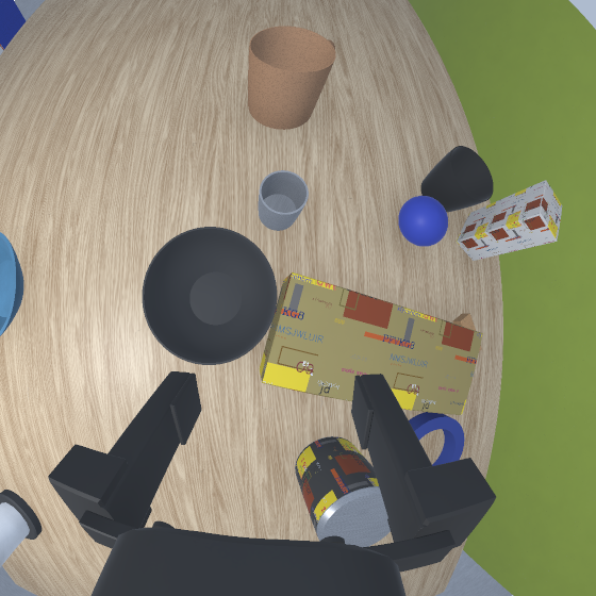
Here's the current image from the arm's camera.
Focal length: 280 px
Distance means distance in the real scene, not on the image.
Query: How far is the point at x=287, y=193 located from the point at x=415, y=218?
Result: 13 centimeters
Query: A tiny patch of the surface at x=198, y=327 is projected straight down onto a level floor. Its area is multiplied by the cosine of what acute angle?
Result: 43°
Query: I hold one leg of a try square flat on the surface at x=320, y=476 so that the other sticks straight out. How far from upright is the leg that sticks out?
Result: 90°
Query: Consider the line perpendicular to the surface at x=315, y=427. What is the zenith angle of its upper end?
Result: 0°
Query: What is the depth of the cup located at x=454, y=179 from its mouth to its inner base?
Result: 7 centimeters
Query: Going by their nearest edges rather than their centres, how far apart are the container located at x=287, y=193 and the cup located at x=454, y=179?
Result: 16 centimeters
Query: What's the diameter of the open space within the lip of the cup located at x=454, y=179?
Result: 7 centimeters
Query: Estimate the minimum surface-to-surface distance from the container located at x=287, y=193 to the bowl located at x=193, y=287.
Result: 3 centimeters
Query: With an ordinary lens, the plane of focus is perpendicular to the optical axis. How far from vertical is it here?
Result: 80°
